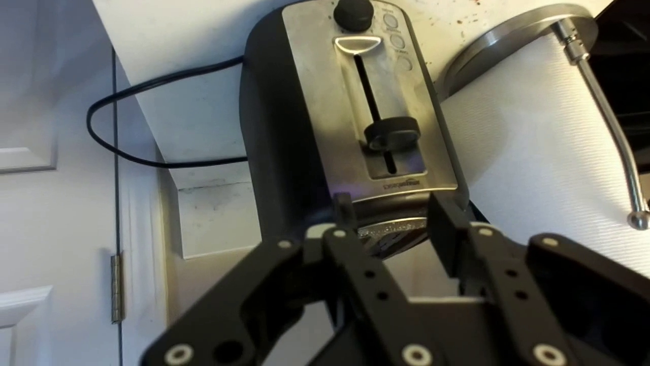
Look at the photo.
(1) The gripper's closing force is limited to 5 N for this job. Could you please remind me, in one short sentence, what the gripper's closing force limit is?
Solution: The gripper's closing force is limited to 5 N.
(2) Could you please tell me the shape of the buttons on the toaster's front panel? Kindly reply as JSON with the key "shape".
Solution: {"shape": "round"}
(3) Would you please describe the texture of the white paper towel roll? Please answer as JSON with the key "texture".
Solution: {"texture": "fine embossed ridges"}
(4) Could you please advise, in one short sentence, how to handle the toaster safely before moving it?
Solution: Please make sure it is unplugged and cool, then hold it by its sides and keep the cord clear.
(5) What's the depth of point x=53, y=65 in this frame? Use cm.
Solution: The depth is 64.1 centimeters.
